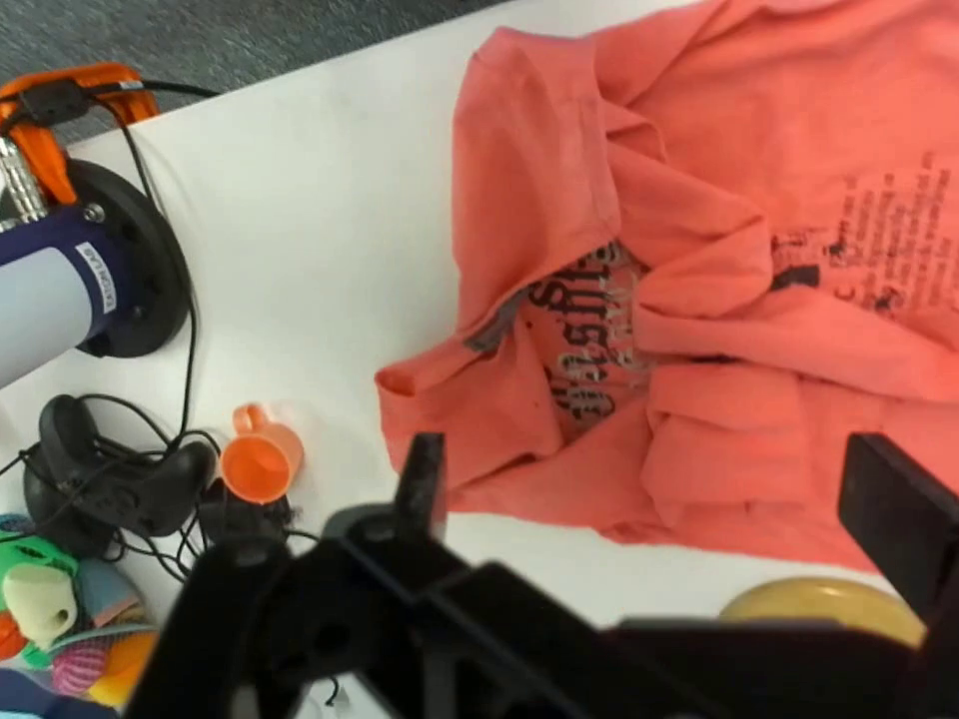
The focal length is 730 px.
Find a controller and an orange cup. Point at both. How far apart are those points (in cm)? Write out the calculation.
Controller: at (138, 495), depth ≈ 63.2 cm
Orange cup: at (262, 455), depth ≈ 60.0 cm
Difference across the image ≈ 12.3 cm
Depth difference = 63.2 − 60.0 = 3.2 cm
Total distance = √(difference across the image² + depth difference²) = √(12.3² + 3.2²) = 12.7 cm
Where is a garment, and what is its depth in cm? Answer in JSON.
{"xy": [795, 211], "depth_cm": 41.9}
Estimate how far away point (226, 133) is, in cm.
49.8
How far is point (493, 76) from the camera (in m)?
0.404
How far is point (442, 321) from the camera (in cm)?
52.4
